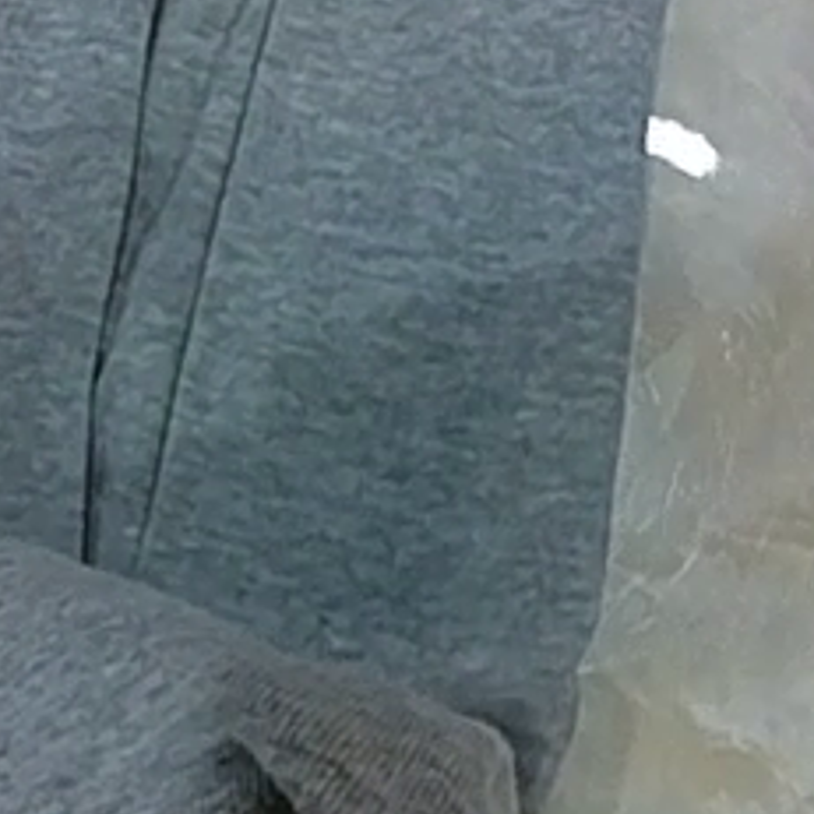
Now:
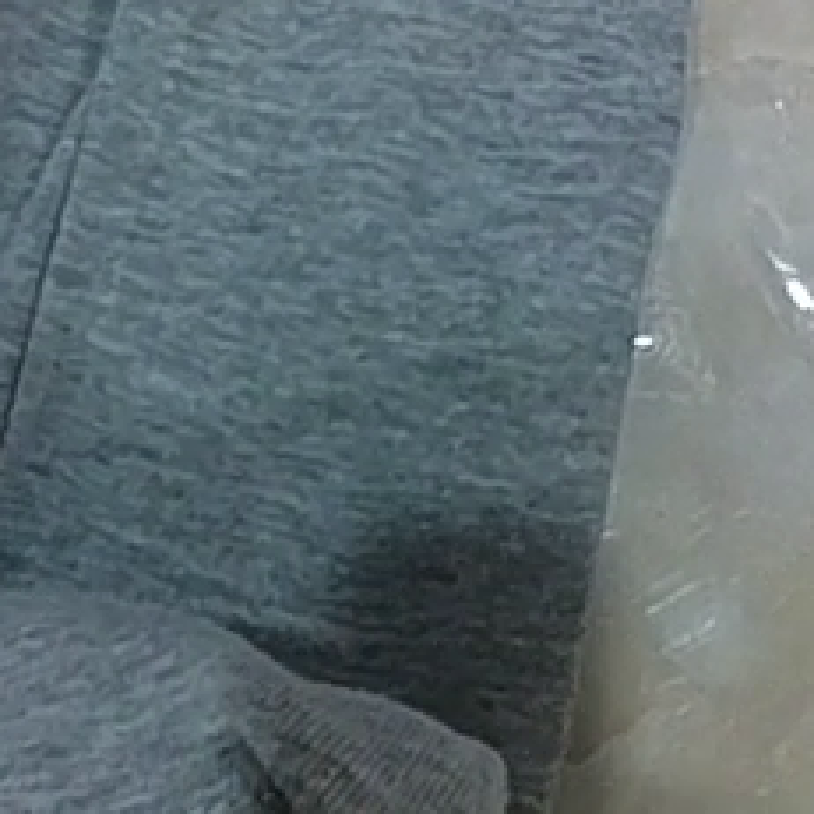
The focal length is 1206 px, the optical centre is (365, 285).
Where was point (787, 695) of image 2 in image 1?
[778, 321]
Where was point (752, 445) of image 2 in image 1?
[735, 159]
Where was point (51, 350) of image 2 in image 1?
[264, 108]
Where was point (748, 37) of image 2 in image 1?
out of view
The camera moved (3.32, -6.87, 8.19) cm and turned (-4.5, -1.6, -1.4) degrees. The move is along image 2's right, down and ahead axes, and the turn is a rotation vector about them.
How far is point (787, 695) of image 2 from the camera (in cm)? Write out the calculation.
Match in image 1: (778, 321)
Lens distortion: too large to triangulate
Depth ≈ 16.1 cm
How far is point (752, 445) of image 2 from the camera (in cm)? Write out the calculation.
Match in image 1: (735, 159)
Lens distortion: too large to triangulate
Depth ≈ 16.8 cm
